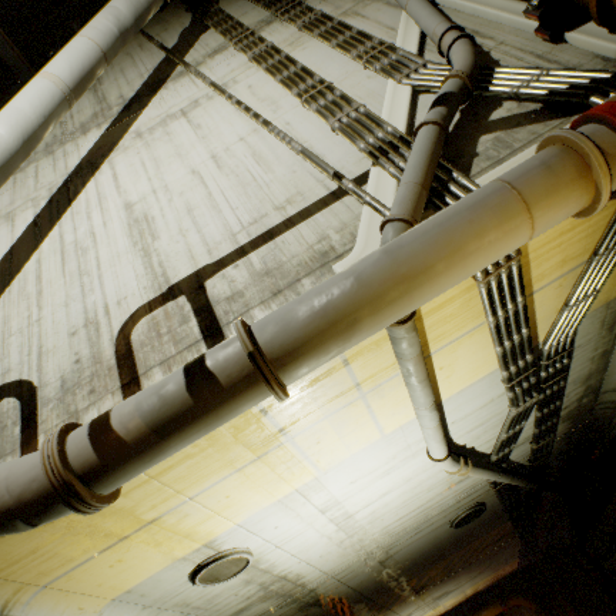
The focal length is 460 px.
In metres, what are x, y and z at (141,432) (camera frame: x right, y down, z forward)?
(-1.08, 0.82, 2.92)

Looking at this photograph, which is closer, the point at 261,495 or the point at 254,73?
the point at 261,495

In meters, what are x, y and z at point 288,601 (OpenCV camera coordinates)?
(-0.36, 5.41, 7.96)

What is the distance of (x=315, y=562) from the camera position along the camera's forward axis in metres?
7.23

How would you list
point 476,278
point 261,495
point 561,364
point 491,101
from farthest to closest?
point 561,364 > point 261,495 > point 491,101 > point 476,278

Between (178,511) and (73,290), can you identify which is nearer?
(178,511)

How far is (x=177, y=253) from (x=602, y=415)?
7896mm

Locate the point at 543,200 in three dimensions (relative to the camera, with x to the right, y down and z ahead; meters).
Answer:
(1.54, -0.69, 3.05)

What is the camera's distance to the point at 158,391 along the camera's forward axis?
3.01 meters

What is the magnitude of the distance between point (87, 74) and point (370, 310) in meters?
5.97

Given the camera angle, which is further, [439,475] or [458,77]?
[439,475]

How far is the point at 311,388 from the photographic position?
13.8ft

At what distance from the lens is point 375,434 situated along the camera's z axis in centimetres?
525

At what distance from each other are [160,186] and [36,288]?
1976 mm

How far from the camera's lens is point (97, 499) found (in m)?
2.95

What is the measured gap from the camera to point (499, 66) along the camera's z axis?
482 cm

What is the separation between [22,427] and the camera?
4122 mm

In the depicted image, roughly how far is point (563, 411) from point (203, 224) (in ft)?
20.9

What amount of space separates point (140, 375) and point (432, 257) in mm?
2675

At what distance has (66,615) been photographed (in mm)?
4800

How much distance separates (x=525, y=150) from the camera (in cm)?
399

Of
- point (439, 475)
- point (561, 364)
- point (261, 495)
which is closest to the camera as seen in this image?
point (261, 495)

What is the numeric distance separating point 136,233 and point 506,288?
4158mm
